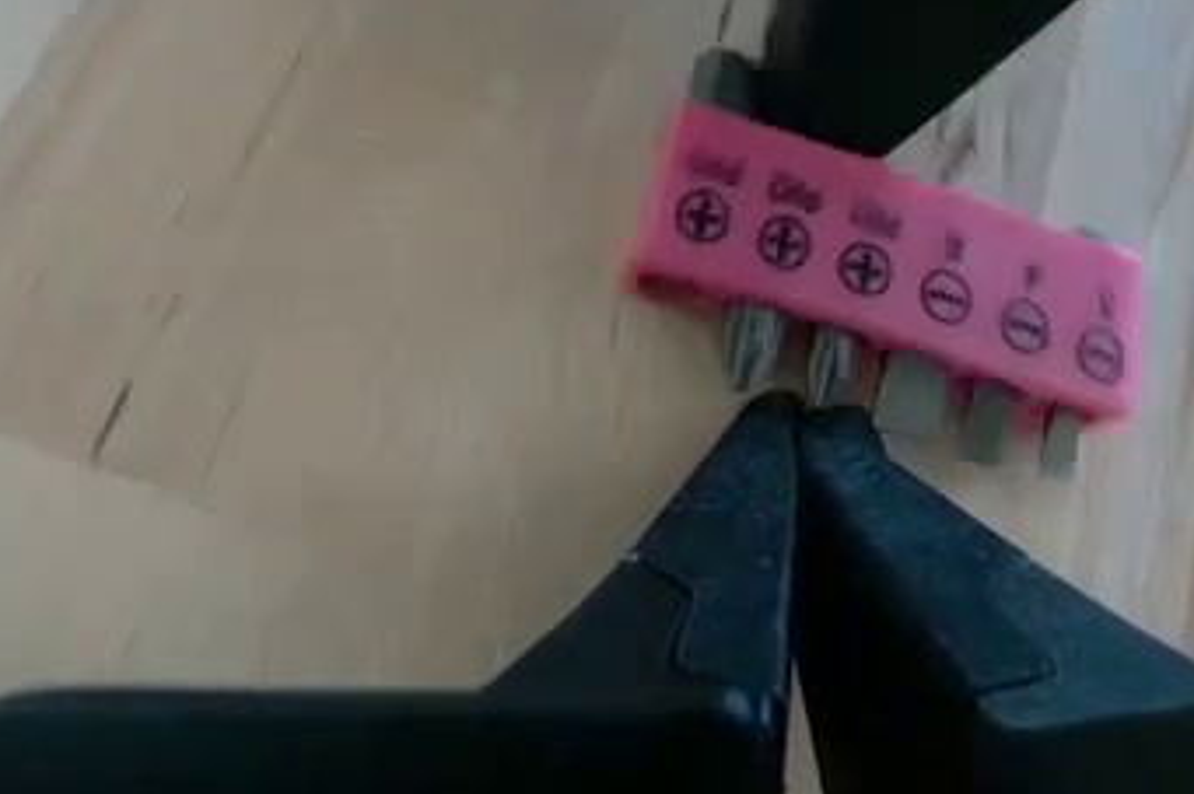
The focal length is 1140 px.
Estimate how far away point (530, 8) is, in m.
0.10
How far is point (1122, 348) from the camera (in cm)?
10.1
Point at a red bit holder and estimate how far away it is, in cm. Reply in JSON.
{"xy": [789, 229], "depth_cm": 9.8}
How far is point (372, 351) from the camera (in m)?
0.09
